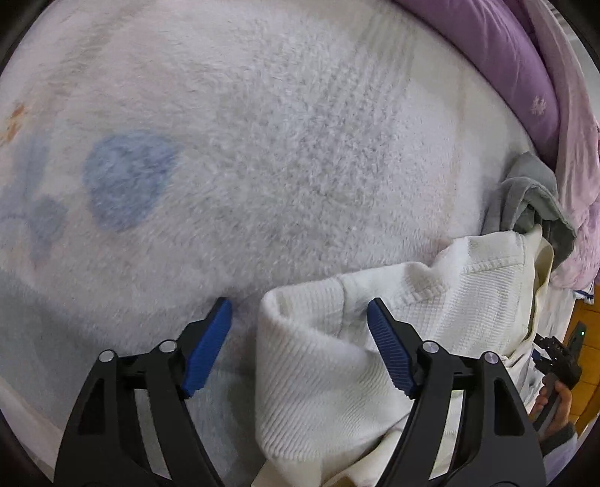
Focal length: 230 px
> Of pixel (159, 150) and pixel (471, 84), which one is farther from the camera?
Pixel (471, 84).
> what is distance between the folded white knit garment at (331, 381) and pixel (136, 333)
0.112 meters.
> Camera-to-pixel (139, 275) range?
0.100 meters.
> How far does the camera sit from the fluffy white blanket at (262, 149)?
0.115 meters.
> In this picture, how far from the camera is the folded white knit garment at (331, 381)?
0.101 meters.
